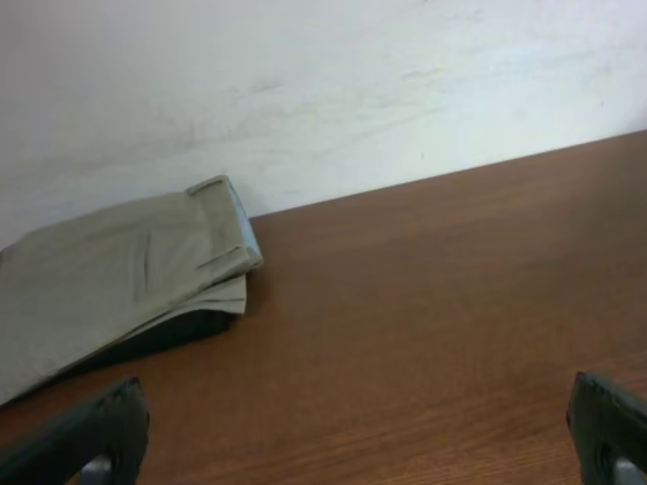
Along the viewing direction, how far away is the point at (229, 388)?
Around 358 mm.
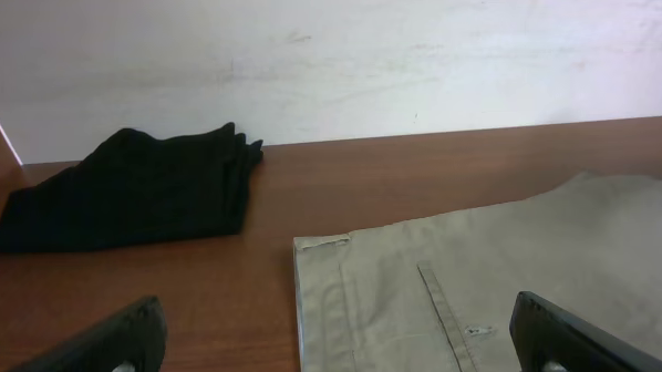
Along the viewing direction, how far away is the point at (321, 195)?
Around 480 mm.
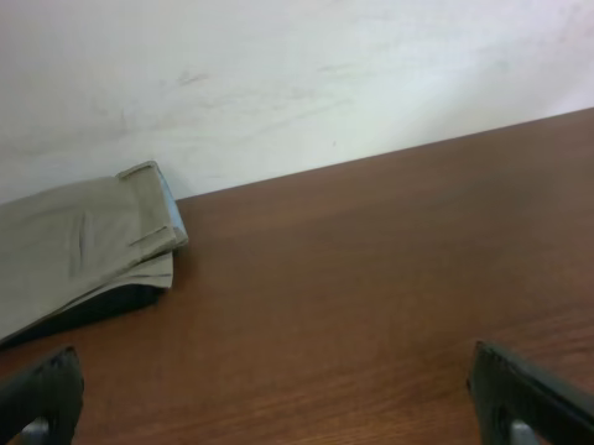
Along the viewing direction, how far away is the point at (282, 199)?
Around 563 mm.
